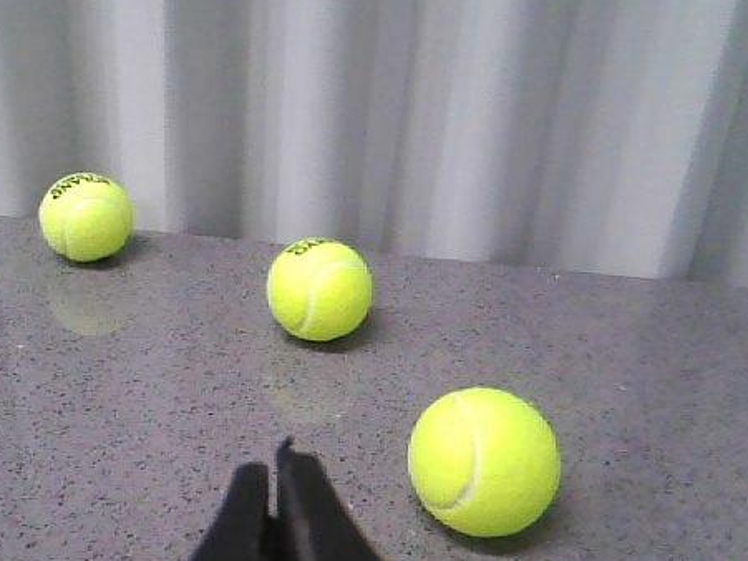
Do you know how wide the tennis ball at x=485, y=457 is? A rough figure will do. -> 0.07 metres
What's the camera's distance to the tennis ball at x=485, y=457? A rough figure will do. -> 0.35 metres
